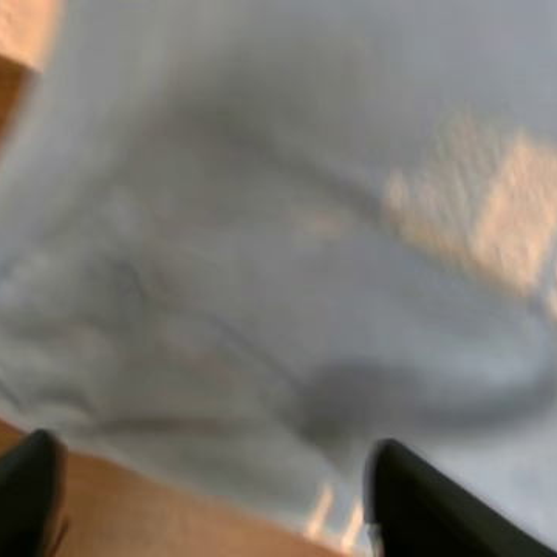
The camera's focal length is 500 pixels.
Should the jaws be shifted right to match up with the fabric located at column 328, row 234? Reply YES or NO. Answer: YES.
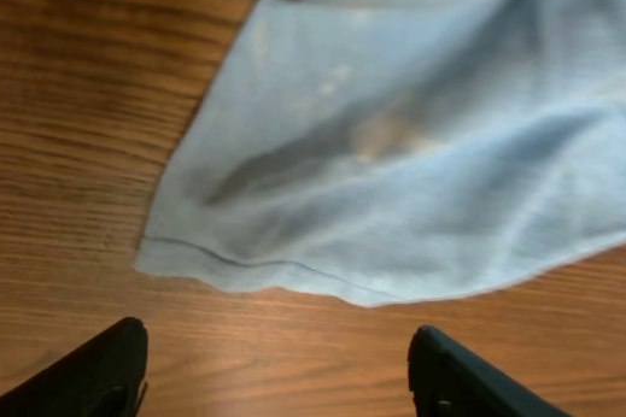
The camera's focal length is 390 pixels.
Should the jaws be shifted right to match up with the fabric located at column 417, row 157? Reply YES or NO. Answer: YES.
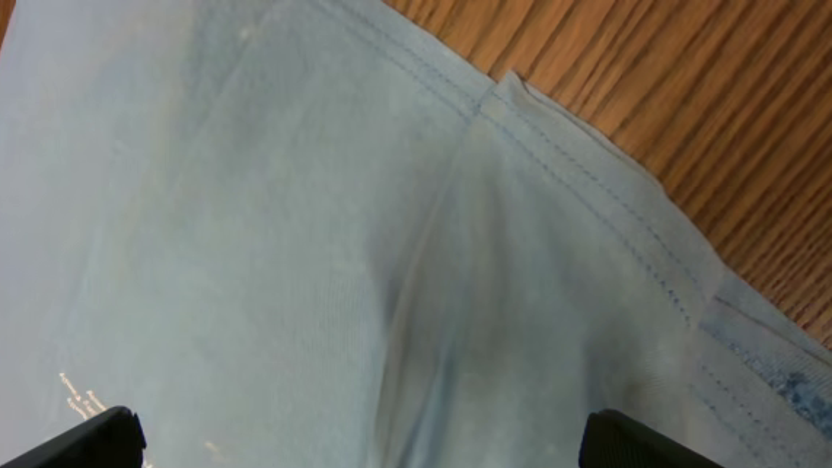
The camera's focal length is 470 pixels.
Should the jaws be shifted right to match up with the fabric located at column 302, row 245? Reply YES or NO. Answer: NO.
